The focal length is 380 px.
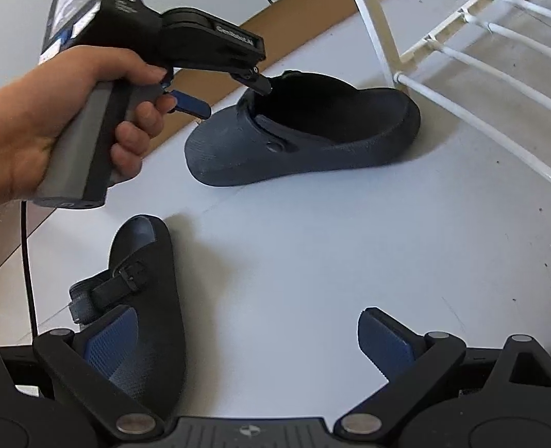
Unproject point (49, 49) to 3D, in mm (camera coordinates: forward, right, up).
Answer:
(208, -151, 119)

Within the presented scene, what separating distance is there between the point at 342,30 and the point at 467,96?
261 millimetres

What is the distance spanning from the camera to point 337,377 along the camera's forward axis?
0.953ft

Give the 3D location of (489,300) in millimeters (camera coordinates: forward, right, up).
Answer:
(255, 163, -57)

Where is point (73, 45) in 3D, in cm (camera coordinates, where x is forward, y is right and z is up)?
(19.3, -12.2, 11.0)

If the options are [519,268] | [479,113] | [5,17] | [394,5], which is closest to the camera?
[519,268]

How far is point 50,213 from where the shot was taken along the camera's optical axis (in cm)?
80.8

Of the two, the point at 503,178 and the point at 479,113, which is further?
the point at 479,113

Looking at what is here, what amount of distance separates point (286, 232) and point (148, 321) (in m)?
0.169

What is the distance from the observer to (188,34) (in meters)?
0.228

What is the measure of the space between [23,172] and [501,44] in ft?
1.596

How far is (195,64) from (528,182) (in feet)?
0.947

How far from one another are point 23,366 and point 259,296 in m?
0.307

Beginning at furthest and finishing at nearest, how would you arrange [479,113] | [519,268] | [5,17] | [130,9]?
[5,17]
[479,113]
[519,268]
[130,9]

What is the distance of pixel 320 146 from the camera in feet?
1.206

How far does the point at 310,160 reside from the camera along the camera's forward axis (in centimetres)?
38.8

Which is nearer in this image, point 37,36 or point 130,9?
point 130,9

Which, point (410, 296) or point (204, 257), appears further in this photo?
point (204, 257)

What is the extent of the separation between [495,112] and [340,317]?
252 millimetres

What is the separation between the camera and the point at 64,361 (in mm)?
71

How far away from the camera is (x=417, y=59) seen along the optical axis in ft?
1.218

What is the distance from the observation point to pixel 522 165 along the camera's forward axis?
0.288 metres

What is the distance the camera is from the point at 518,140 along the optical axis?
0.300 m
